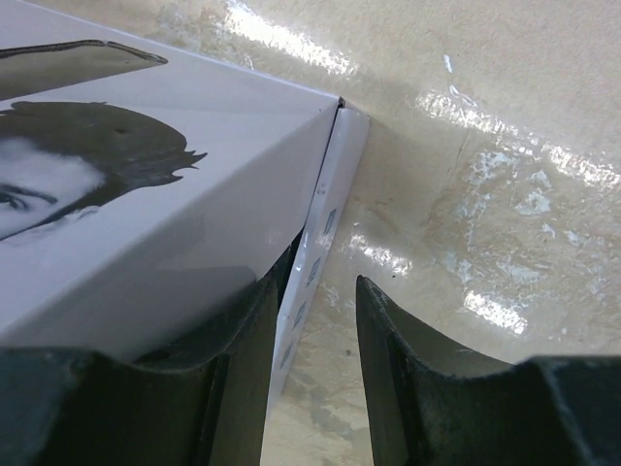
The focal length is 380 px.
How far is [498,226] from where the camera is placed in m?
0.212

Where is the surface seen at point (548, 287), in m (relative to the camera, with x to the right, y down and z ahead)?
(0.128, 0.027, 0.211)

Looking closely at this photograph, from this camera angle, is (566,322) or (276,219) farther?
(566,322)

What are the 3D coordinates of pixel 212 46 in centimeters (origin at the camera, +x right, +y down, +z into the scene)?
(-6.7, -12.2, 24.0)

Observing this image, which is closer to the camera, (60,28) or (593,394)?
(593,394)

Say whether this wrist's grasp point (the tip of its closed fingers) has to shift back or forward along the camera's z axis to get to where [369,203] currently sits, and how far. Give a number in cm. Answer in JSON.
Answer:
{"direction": "forward", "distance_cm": 8.2}

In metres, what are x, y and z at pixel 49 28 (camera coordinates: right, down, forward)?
(-0.129, -0.101, 0.182)

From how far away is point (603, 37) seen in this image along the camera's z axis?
0.180 m

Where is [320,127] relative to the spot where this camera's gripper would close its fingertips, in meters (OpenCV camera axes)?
(0.002, -0.064, 0.009)

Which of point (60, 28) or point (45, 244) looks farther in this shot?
point (60, 28)

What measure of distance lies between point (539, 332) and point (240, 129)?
0.200m

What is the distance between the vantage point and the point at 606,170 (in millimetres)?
191

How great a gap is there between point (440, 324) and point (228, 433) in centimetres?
18.8

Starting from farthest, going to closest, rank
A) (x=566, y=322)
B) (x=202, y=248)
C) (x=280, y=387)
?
(x=280, y=387)
(x=566, y=322)
(x=202, y=248)

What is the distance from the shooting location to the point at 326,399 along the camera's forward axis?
27.2 cm

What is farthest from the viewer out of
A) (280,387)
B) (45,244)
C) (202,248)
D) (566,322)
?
(280,387)

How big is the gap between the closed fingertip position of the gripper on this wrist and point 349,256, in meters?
0.096

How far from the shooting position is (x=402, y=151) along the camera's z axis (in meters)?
0.219

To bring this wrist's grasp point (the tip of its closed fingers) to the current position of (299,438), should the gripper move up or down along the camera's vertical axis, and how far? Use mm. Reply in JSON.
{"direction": "down", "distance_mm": 133}

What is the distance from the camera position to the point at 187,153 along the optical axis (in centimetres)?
10.7

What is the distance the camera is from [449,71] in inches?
7.98

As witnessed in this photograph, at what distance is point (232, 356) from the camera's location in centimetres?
7.5

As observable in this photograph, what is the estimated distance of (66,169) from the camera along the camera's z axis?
0.302 feet

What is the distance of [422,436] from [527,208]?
180mm

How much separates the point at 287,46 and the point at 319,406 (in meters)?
0.242

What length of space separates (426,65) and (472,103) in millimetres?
32

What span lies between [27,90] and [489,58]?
202 mm
